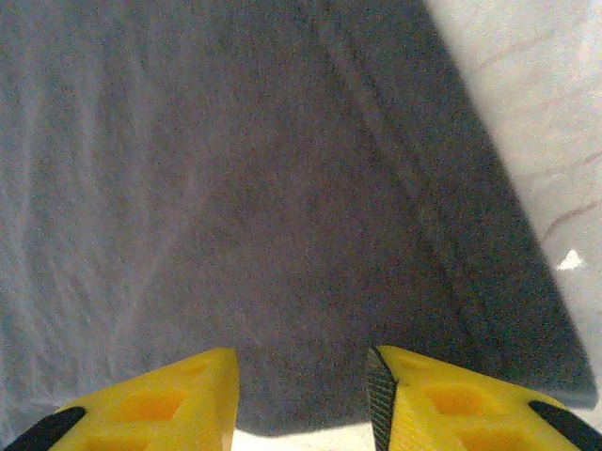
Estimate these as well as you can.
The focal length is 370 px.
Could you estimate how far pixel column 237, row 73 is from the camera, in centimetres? Around 9.8 centimetres.
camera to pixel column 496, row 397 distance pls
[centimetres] Around 6.4 centimetres.
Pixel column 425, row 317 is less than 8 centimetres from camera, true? No.
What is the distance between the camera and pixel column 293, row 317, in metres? Around 0.129 metres.
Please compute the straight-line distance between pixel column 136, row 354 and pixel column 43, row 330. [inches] Around 3.0 inches.
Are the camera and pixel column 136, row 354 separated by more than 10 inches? No.
